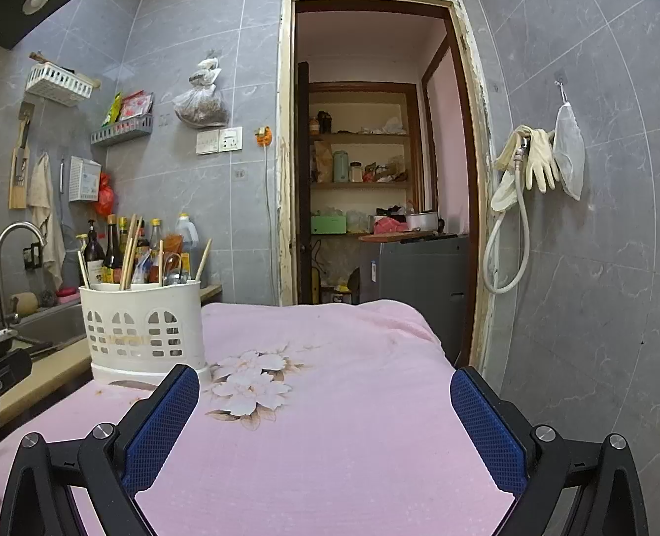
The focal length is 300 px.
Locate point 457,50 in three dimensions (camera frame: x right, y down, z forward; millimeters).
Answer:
(541, -918, 950)

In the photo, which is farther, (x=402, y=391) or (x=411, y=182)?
(x=411, y=182)

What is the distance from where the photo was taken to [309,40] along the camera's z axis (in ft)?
5.880

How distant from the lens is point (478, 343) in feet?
3.388

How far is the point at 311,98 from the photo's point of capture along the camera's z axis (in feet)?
7.148

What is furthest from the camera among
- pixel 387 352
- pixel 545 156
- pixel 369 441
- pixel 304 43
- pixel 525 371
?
pixel 304 43

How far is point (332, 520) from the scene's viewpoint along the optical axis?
0.484 ft

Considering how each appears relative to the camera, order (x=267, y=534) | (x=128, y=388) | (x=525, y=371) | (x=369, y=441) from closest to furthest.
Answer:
(x=267, y=534), (x=369, y=441), (x=128, y=388), (x=525, y=371)

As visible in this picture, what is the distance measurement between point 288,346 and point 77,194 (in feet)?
3.095

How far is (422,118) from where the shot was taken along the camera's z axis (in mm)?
2050

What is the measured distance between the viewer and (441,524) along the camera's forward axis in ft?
0.438

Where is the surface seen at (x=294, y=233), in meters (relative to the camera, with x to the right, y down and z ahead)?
(-0.121, -0.119, 1.027)

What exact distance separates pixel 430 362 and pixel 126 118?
1.191 meters

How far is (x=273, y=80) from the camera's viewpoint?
919 mm

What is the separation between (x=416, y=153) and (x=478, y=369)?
1.651 m

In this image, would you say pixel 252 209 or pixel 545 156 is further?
pixel 252 209

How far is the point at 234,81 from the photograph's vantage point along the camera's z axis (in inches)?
36.03

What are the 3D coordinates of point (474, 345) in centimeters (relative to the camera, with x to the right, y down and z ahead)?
(56.4, 29.6, 105.4)

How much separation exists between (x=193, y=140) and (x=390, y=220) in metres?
1.445

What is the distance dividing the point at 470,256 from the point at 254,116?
3.121 ft

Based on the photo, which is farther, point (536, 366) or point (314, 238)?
point (314, 238)

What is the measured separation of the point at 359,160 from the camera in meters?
2.271

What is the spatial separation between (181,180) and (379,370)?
94.7 centimetres
